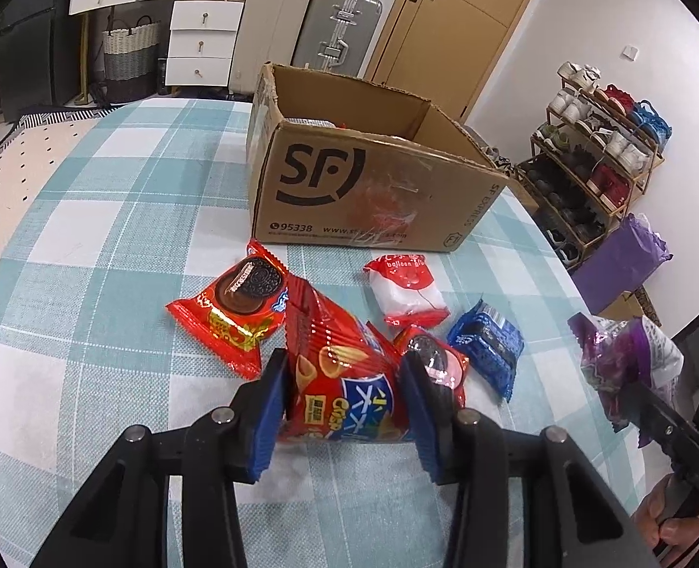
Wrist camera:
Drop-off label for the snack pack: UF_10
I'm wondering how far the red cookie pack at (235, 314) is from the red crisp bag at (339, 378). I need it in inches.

approx. 4.3 in

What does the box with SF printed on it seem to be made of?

Brown cardboard

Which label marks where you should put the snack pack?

The snack pack should go to UF_10.

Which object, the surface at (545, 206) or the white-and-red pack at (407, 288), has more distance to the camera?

the surface at (545, 206)

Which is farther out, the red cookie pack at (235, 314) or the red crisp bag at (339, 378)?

the red cookie pack

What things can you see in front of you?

Snack packs, a box, a checked tablecloth, shoes on a rack

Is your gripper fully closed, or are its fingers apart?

Open, with its fingers apart

